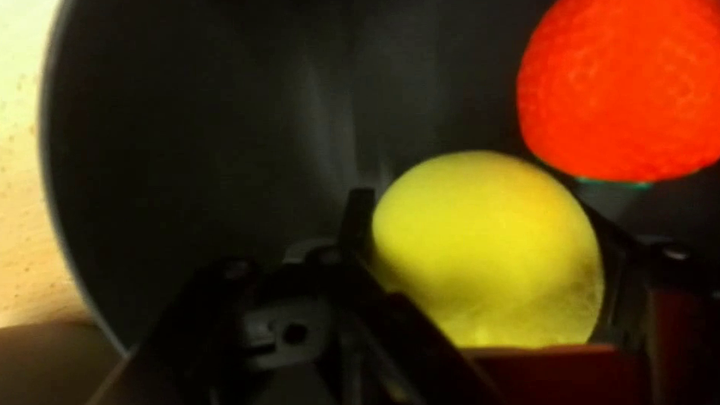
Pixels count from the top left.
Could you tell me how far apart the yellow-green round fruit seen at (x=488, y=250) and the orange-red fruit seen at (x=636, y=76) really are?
5 cm
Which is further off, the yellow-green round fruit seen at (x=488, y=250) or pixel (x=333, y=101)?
pixel (x=333, y=101)
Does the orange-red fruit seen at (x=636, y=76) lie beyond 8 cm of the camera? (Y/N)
Y
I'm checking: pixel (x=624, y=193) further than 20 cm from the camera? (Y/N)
N
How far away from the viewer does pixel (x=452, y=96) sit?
16 cm
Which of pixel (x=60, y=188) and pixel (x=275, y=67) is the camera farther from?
pixel (x=275, y=67)
